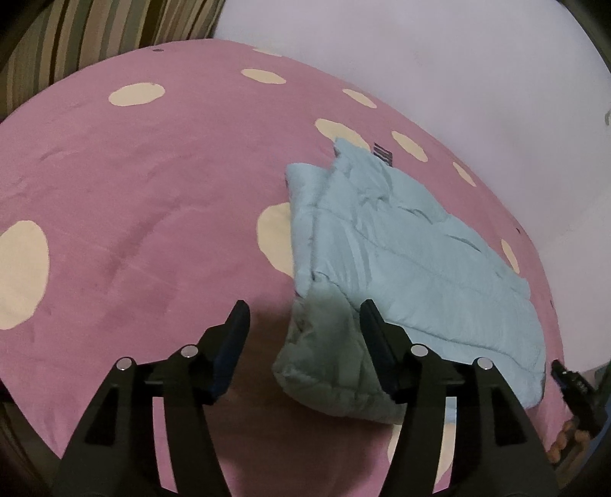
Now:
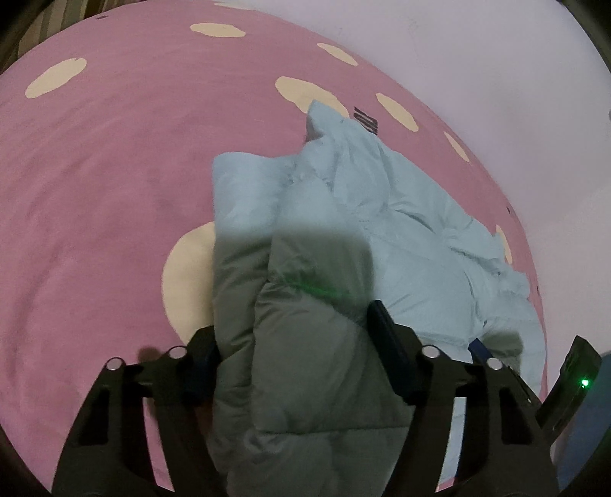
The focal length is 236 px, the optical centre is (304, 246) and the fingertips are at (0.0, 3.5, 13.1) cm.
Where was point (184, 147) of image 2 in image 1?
[261, 159]
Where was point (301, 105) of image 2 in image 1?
[335, 140]
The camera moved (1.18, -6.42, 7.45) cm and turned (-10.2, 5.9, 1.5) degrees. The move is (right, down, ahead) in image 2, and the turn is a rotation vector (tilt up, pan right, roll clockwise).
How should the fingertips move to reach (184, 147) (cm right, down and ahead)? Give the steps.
Same point in image 1: (261, 159)
Lens distortion: too large to triangulate
Depth by eye ≈ 14.0 cm
Right of the camera ≈ -8.5 cm
Down from the camera ≈ -7.0 cm
Offset = (right, down, depth) - fingertips = (-8.5, -7.0, 14.0) - (0.0, 3.5, 13.1) = (-8.5, -10.5, 0.9) cm
Between the fingers? no
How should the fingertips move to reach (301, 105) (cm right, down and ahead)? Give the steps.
Same point in image 1: (335, 140)
Lens distortion: too large to triangulate
Depth by eye ≈ 22.7 cm
Right of the camera ≈ -0.3 cm
Down from the camera ≈ -15.6 cm
Offset = (right, down, depth) - fingertips = (-0.3, -15.6, 22.7) - (0.0, 3.5, 13.1) = (-0.3, -19.1, 9.6) cm
Between the fingers? no
